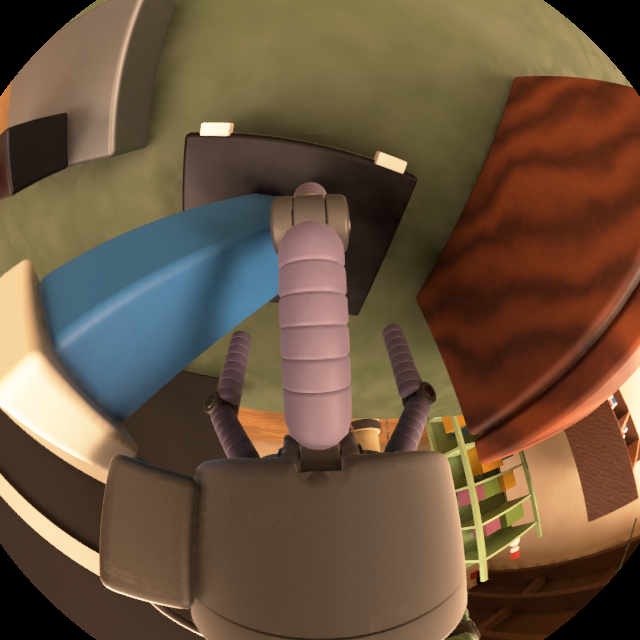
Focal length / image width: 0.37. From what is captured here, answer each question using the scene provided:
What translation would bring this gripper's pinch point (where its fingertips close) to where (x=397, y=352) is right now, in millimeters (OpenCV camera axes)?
(48, 31, 1)

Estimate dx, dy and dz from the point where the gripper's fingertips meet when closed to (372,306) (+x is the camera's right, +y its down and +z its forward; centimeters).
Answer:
(5.0, 0.0, 7.6)

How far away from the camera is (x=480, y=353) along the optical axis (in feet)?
0.38

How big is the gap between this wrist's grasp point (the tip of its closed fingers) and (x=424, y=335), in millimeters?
160

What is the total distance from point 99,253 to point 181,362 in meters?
0.04

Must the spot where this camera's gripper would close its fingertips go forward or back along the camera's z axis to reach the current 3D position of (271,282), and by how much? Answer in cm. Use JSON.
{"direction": "back", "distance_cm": 3.4}

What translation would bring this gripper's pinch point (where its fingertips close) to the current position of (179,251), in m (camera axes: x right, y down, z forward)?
(-0.035, -0.006, -0.079)

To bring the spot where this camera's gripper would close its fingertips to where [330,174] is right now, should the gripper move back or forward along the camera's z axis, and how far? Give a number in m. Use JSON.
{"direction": "back", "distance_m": 0.035}

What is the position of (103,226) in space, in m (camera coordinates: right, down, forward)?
(-0.191, -0.083, 0.133)

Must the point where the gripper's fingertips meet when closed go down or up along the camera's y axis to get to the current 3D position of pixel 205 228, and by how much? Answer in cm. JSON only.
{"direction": "up", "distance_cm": 1.7}

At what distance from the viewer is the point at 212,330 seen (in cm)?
7.6

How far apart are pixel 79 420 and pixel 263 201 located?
10.3 cm

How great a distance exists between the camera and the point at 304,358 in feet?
0.13

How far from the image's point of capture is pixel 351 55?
7.2 centimetres

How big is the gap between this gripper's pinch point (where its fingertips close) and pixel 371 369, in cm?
17.6

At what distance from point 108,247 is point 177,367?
0.147 feet

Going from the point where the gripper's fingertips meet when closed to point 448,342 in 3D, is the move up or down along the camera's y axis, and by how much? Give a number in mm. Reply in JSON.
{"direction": "down", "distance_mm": 28}

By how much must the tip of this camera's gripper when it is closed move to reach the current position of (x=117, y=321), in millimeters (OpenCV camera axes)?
(-42, 12, -94)

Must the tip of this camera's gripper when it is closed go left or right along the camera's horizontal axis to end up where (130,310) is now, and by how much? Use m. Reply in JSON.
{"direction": "left", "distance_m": 0.040}

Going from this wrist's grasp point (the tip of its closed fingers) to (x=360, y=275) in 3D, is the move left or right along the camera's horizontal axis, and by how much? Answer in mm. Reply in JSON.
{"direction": "right", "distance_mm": 27}
